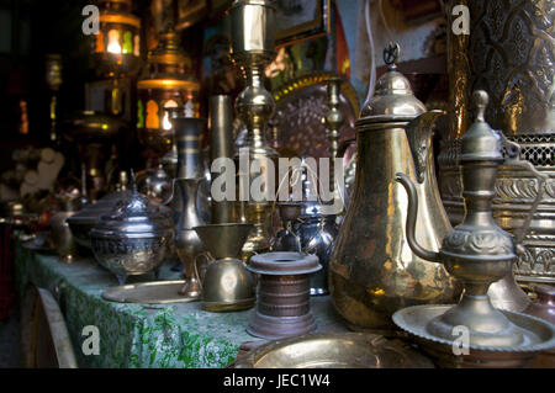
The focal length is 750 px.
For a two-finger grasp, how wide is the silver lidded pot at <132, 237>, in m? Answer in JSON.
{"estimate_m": 0.131}
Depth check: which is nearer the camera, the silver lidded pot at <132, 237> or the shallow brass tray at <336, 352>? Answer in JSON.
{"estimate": "shallow brass tray"}
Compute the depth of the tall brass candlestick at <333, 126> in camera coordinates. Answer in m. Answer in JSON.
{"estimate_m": 1.281}
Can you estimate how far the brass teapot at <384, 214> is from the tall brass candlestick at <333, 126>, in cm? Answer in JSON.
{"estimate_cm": 40.9}
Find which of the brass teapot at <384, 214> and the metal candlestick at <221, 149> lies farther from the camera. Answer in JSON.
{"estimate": "metal candlestick"}
